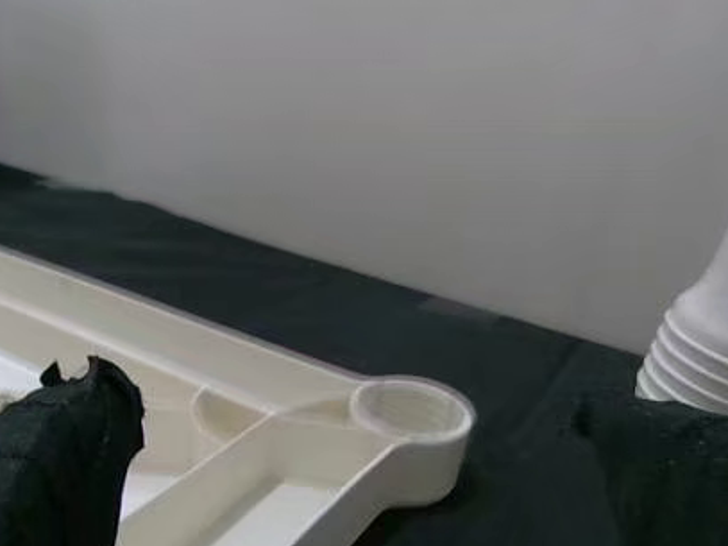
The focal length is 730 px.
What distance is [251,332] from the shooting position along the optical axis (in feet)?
1.521

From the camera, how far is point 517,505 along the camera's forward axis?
0.332 m

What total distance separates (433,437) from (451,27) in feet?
1.161

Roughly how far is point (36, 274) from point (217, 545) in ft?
0.801

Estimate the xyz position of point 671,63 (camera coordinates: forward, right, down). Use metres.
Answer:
(0.497, 0.202, -0.137)

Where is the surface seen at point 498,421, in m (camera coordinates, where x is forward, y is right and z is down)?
(0.405, 0.074, 0.083)

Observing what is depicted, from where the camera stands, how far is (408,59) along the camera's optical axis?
58.3cm

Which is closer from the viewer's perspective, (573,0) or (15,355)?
(15,355)

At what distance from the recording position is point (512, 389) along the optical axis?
17.69 inches

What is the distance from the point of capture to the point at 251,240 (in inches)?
25.71

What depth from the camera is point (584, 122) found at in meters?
0.532

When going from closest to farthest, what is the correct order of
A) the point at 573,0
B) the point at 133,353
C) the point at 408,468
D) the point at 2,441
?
1. the point at 2,441
2. the point at 408,468
3. the point at 133,353
4. the point at 573,0

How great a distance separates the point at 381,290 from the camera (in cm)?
58.8

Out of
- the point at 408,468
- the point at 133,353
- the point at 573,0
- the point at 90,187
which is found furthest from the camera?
the point at 90,187

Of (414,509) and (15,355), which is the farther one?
(15,355)

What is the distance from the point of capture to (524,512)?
32.7 centimetres

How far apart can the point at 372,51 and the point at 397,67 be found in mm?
26

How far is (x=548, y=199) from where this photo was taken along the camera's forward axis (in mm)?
557

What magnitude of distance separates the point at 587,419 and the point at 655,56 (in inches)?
18.11

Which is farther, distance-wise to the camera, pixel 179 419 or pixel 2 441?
pixel 179 419

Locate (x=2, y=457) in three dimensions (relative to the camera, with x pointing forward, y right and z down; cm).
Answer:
(6.9, -3.6, 1.8)

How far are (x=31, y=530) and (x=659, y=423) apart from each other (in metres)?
0.071

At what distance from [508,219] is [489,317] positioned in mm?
78
